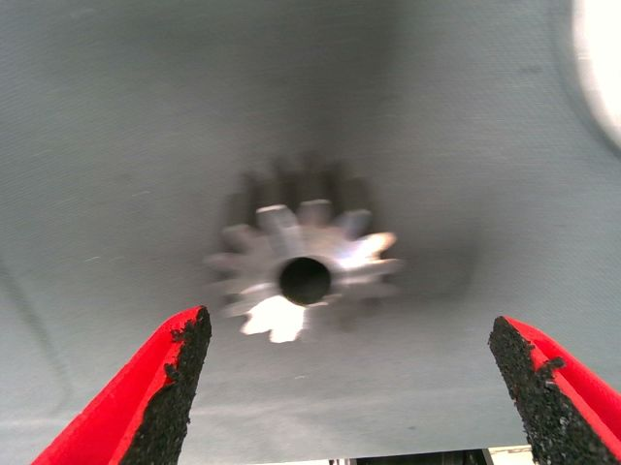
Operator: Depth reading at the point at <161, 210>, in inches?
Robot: 3.9 inches
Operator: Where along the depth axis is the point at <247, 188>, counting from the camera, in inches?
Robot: 3.8 inches
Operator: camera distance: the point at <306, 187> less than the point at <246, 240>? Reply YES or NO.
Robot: NO
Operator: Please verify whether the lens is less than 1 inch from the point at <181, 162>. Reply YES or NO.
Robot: NO
